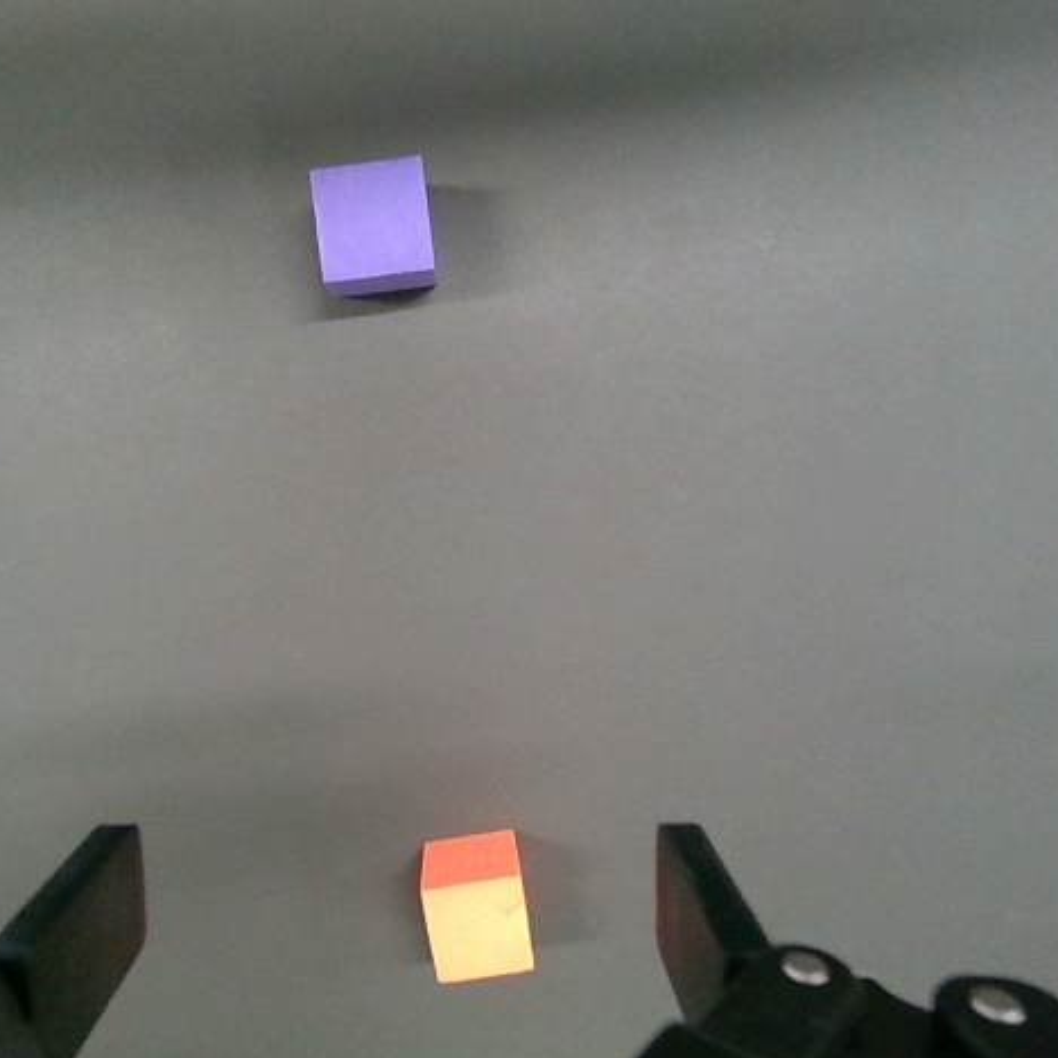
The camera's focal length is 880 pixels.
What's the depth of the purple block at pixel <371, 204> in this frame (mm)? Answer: Roughly 469 mm.
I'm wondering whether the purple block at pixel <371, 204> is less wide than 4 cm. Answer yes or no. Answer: No.
